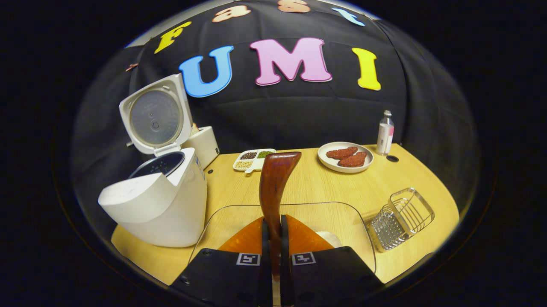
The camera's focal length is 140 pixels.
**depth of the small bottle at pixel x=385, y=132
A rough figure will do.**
37 cm

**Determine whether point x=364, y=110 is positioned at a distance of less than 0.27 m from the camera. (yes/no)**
No

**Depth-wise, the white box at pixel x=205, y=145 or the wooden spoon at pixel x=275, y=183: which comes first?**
The wooden spoon

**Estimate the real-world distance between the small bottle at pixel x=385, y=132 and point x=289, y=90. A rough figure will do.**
45 cm

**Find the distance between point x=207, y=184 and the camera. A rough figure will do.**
42 cm

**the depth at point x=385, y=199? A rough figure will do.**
24 cm

